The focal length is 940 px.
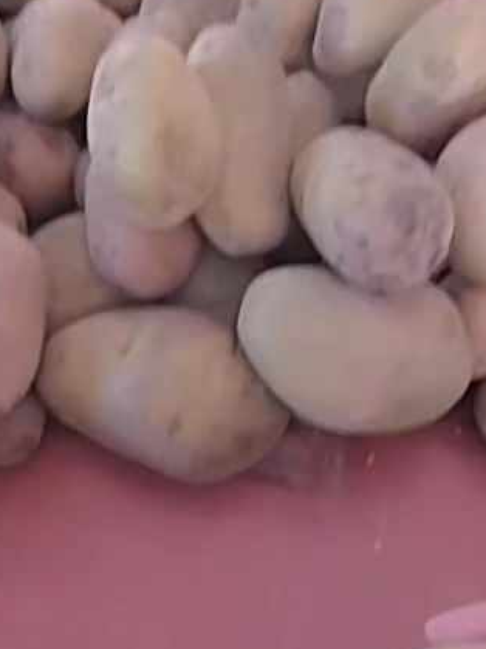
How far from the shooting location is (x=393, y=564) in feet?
1.308

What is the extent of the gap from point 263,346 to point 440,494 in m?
0.114

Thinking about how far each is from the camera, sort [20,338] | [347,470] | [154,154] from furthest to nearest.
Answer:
[347,470] → [20,338] → [154,154]

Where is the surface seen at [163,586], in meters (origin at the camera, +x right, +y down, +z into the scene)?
(-0.035, 0.114, 0.395)

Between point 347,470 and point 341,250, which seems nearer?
point 341,250

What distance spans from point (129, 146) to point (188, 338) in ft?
0.263

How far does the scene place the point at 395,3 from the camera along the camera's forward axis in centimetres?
41.9

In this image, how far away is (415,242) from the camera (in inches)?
13.47

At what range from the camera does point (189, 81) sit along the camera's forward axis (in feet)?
1.166

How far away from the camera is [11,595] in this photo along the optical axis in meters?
0.390

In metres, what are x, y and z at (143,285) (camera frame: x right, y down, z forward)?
(-0.041, -0.015, 0.391)

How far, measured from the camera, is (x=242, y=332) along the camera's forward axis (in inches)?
14.66

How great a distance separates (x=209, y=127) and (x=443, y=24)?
0.100 meters

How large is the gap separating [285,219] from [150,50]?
0.083 m

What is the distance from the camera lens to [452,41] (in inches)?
15.14

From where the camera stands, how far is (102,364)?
15.13 inches

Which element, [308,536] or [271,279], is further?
[308,536]

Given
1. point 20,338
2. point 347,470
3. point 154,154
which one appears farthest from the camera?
point 347,470

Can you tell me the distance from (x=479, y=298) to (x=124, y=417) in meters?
0.152

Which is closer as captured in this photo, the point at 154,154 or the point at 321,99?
the point at 154,154

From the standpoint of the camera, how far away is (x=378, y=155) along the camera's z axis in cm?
35.8

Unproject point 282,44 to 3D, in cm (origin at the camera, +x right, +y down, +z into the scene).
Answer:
(1.7, -12.2, 45.1)

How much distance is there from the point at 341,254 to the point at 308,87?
4.68 inches
